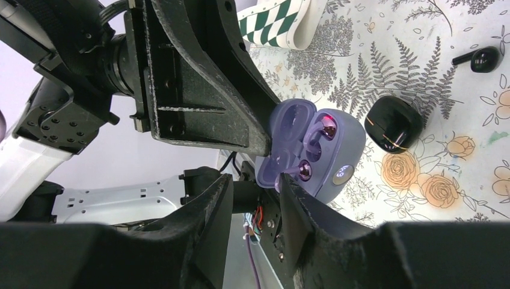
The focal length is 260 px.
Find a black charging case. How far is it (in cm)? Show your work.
Location: (394, 120)
Edge pixels: (371, 107), (414, 141)
Size in pixels = √((414 − 371)² + (141 − 107)²) = 55 px
Real size ≈ 5.1 cm
Distance from the camera = focal length × real size ÷ size in pixels = 260 × 5.1 ÷ 55 = 24.1 cm
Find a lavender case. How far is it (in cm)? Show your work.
Location: (294, 115)
Edge pixels: (272, 140), (356, 165)
Size in pixels = √((356 − 272)² + (165 − 140)²) = 88 px
Real size ≈ 5.0 cm
Distance from the camera = focal length × real size ÷ size in pixels = 260 × 5.0 ÷ 88 = 14.8 cm
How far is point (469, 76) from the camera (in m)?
0.20
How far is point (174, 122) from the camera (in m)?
0.18
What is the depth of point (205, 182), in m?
0.45
